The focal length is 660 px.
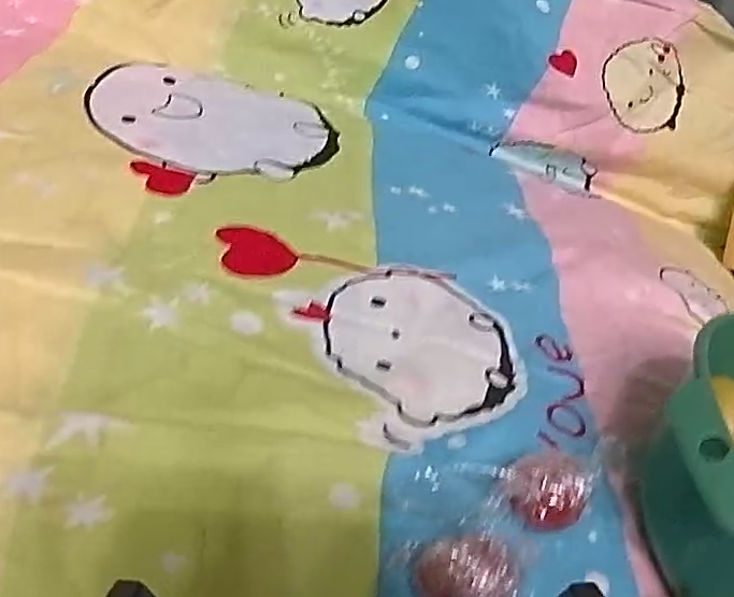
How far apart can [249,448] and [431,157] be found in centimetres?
31.0

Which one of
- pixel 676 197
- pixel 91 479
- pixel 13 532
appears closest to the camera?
pixel 13 532

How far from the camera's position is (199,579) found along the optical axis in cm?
18.7

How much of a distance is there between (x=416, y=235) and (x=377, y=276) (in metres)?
0.058

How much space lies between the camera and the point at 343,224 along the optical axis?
36.7cm

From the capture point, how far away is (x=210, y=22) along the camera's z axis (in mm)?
481

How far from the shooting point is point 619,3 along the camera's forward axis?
536 mm

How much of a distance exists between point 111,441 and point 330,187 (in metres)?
0.223

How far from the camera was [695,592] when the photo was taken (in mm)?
225

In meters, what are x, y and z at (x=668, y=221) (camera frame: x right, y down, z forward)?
(0.293, -0.085, 0.597)

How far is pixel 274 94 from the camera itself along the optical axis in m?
0.469

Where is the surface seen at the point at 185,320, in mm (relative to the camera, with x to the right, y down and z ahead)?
(-75, 8, 267)

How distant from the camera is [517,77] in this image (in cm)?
53.3

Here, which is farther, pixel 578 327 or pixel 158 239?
pixel 578 327

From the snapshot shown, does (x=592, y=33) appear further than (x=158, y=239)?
Yes

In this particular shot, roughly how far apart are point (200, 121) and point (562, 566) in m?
0.327

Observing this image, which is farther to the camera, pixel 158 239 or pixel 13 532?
pixel 158 239

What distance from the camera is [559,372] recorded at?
0.335 metres

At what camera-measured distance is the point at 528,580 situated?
0.749 ft

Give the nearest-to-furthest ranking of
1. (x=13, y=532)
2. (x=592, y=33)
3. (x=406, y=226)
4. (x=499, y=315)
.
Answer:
(x=13, y=532) → (x=499, y=315) → (x=406, y=226) → (x=592, y=33)

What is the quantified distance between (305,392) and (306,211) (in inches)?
5.24

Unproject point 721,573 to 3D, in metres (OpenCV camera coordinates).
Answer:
(0.140, 0.101, 0.213)

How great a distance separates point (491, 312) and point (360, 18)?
28.9cm
